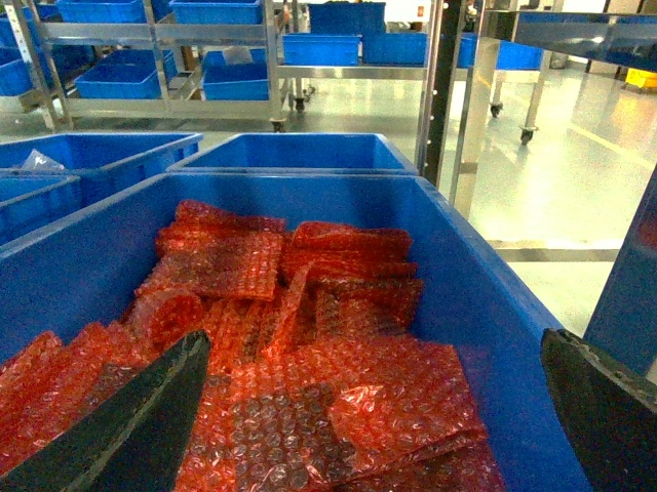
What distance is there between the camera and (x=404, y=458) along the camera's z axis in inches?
8.64

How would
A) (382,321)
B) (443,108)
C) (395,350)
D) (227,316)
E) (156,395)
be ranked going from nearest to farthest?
1. (156,395)
2. (395,350)
3. (227,316)
4. (382,321)
5. (443,108)

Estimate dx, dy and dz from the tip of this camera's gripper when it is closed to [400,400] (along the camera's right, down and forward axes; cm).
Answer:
(3.0, 6.5, 14.6)

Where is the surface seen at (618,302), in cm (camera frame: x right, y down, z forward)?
(16.9, 2.9, 24.5)

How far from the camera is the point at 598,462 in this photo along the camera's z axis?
0.083 metres

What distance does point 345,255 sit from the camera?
1.526 feet

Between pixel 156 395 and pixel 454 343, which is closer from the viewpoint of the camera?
pixel 156 395

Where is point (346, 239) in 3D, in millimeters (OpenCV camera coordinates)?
(13, -18, 465)

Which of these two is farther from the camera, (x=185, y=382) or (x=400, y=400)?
(x=400, y=400)

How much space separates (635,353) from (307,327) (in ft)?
0.808

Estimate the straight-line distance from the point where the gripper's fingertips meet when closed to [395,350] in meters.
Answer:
0.198

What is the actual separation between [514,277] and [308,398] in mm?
149

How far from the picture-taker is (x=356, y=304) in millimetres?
426

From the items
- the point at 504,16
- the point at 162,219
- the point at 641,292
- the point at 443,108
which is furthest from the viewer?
the point at 443,108

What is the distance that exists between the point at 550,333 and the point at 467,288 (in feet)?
0.675

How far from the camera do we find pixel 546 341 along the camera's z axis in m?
0.100

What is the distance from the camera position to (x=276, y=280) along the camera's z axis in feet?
1.458

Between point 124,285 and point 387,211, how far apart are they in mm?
328

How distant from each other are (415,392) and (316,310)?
6.84 inches

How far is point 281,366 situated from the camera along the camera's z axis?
28.7 cm

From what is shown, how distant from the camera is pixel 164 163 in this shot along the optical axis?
2.523 feet

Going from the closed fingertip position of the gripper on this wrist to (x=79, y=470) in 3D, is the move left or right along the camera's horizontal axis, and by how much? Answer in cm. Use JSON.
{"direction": "left", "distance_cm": 4.6}

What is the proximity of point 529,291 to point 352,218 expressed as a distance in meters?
0.341

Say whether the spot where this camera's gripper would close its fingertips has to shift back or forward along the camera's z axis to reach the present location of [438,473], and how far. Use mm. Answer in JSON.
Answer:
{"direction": "forward", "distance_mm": 120}

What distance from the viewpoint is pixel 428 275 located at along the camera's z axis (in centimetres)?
41.6

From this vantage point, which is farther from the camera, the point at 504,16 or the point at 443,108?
the point at 443,108

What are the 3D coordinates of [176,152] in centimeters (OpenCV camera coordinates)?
(-32.3, -21.0, 83.5)
